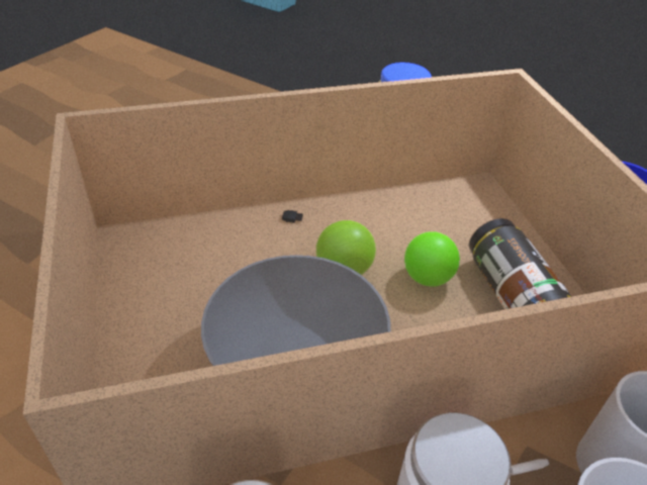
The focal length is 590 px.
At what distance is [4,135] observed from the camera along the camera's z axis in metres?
0.945

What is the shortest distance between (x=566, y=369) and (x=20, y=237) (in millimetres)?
674

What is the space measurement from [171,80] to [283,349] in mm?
658

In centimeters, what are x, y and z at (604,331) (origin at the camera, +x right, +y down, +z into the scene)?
(25.5, 8.1, 53.9)

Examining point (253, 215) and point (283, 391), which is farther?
point (253, 215)

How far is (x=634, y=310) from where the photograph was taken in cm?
52.7

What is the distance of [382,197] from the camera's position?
33.91 inches

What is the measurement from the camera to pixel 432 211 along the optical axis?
0.842 meters

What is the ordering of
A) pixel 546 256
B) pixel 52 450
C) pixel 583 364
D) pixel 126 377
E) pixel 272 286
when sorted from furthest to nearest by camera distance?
pixel 546 256, pixel 272 286, pixel 126 377, pixel 583 364, pixel 52 450

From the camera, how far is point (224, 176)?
792 millimetres

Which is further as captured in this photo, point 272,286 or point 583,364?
point 272,286

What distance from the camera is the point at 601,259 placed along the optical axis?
69.8 centimetres

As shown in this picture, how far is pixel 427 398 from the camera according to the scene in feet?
1.758

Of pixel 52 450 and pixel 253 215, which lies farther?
pixel 253 215

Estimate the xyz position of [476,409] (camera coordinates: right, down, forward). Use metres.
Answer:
(0.149, 0.163, 0.577)

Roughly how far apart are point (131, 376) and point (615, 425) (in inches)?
18.34

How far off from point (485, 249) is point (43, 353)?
0.491 meters

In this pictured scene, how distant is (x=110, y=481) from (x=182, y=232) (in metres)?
0.366

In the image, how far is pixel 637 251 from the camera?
0.639 m

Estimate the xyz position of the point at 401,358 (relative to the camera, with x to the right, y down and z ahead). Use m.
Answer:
(0.063, 0.094, 0.480)

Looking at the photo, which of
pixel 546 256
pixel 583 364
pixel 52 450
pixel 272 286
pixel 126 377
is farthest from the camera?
pixel 546 256

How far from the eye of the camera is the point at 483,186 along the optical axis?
89.1cm

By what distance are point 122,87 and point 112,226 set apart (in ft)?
1.283
